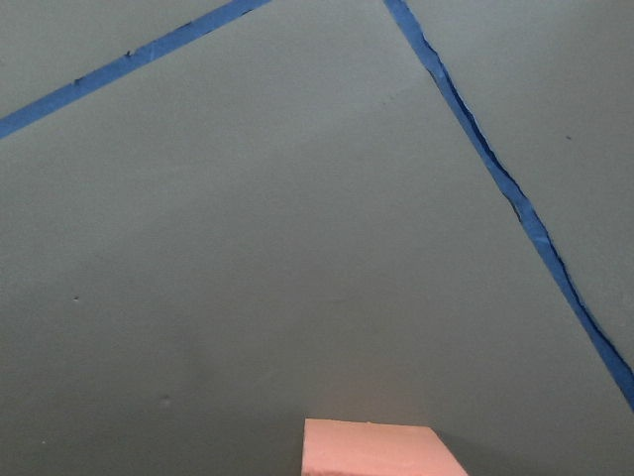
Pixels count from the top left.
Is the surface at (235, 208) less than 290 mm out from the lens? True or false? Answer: true
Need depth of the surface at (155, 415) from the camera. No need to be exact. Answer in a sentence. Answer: In camera coordinates, the surface at (155, 415) has a depth of 214 mm.
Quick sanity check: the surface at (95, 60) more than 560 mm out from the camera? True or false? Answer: false
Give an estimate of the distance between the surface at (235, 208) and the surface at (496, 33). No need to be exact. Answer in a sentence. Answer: From the surface at (235, 208) to the surface at (496, 33) it is 164 mm.
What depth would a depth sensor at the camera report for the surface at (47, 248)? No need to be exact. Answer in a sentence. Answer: The distance from the camera to the surface at (47, 248) is 224 mm.
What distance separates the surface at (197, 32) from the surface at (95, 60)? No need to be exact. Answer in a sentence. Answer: In the real scene, the surface at (197, 32) and the surface at (95, 60) are separated by 54 mm, point to point.
